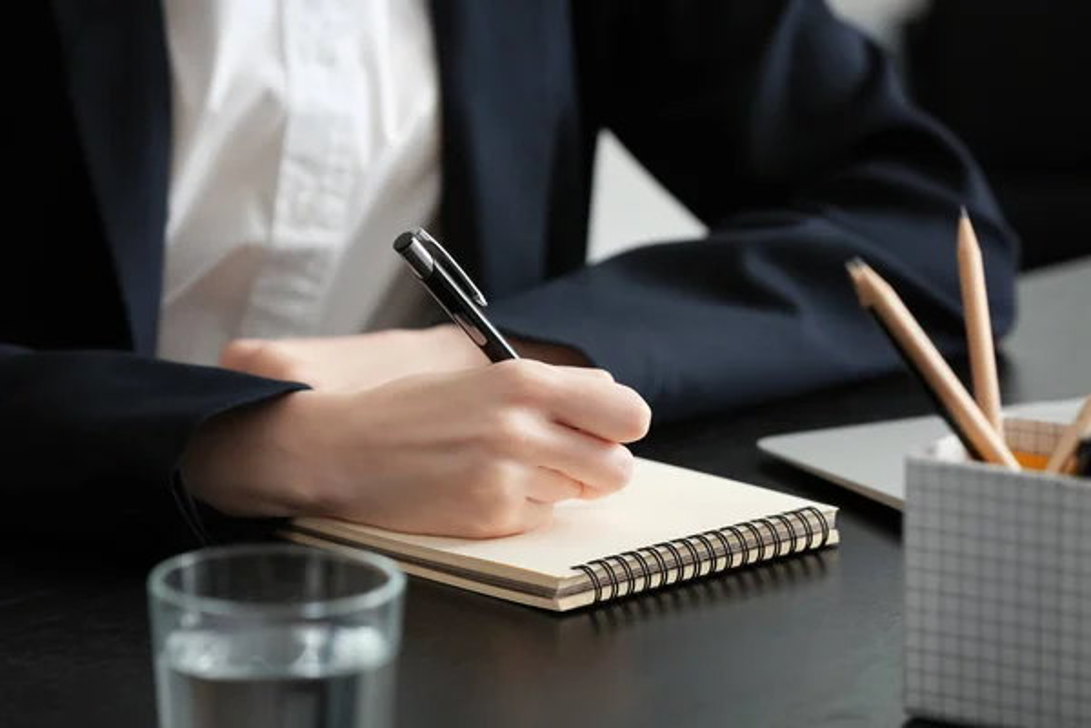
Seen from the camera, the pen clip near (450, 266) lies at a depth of 1003mm.
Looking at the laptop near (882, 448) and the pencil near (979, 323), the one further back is the laptop.
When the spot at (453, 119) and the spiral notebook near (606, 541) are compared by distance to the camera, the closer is the spiral notebook near (606, 541).
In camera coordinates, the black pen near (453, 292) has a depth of 997mm.
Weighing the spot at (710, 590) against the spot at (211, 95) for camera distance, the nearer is the spot at (710, 590).
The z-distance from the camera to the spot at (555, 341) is 1138mm.
